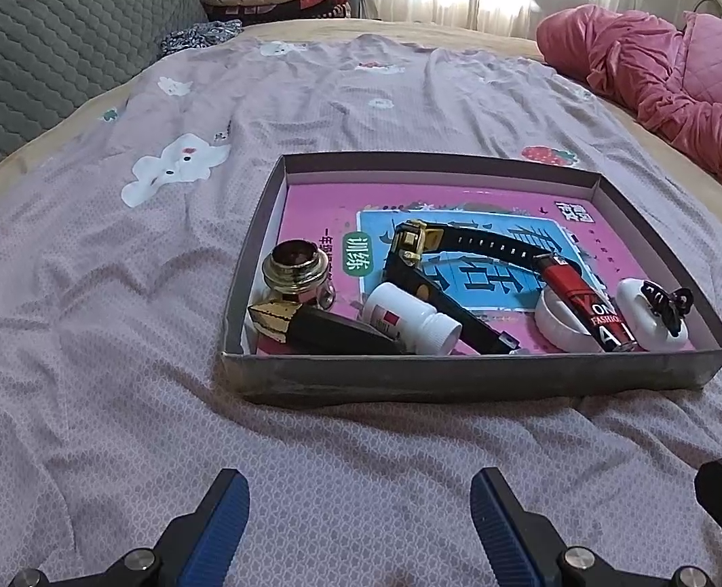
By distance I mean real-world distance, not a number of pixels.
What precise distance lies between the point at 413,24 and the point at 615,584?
1803 millimetres

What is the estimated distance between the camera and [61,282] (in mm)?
266

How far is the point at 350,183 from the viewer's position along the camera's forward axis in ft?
1.166

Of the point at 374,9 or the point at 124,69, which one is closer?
the point at 124,69

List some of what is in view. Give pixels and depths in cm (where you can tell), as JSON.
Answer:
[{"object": "shallow grey cardboard tray", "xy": [476, 378], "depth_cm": 18.4}, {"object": "black hair clip", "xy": [666, 303], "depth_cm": 20.4}, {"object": "white bottle", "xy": [412, 320], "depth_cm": 20.0}, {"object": "yellow case", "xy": [422, 245]}, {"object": "white round lid", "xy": [561, 320], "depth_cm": 21.7}, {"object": "brass-coloured round jar", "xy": [296, 269], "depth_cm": 21.6}]

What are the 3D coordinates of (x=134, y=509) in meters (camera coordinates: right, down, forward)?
(-0.103, 0.092, 0.148)

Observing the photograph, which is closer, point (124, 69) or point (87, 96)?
point (87, 96)

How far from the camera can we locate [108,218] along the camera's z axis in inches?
12.64

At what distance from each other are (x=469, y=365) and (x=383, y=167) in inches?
8.89

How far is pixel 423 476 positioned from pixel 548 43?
1.192 metres

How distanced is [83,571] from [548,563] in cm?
19.1

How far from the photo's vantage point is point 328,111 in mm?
510

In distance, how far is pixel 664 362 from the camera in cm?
18.3

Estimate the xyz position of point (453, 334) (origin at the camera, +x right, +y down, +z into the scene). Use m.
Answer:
(0.045, 0.019, 0.198)

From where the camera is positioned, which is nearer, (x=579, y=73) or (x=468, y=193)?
(x=468, y=193)

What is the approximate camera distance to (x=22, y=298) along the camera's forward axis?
0.247 m

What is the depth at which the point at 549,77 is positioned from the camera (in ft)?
2.532

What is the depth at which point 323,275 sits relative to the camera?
0.226m
